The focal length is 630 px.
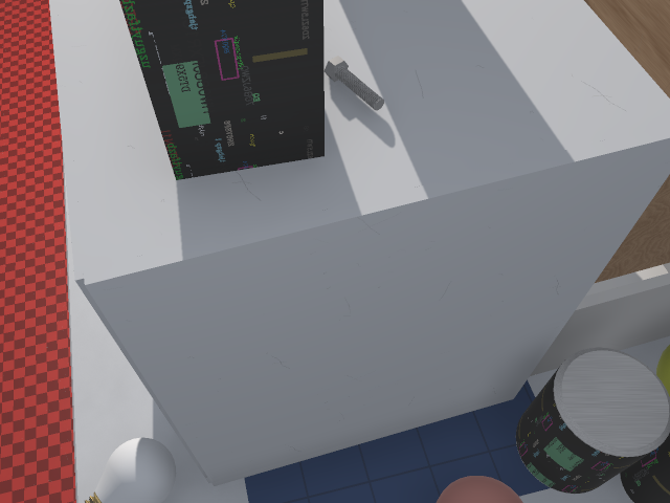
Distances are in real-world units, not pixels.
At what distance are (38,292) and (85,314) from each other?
114.5 cm

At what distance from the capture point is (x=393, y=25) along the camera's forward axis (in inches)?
12.21

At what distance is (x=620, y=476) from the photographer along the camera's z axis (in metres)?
0.499

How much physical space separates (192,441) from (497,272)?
21.7cm

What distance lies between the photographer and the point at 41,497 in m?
1.312

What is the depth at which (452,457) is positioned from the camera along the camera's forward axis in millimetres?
508

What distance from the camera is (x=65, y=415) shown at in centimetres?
141.1

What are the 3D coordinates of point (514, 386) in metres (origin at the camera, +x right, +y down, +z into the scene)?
(0.140, 0.105, 0.504)

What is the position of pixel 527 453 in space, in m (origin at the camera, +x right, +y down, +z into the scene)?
(0.145, 0.153, 0.490)

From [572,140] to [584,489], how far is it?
319 mm

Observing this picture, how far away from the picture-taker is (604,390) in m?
0.425

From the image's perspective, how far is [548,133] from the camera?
271mm

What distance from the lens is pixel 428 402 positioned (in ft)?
1.558

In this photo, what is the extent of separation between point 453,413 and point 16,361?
4.278 ft

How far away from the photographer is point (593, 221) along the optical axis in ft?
1.020

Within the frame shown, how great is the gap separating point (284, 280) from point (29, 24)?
92.07 inches

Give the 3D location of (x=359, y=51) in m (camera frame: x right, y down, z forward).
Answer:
(0.011, -0.094, 0.300)
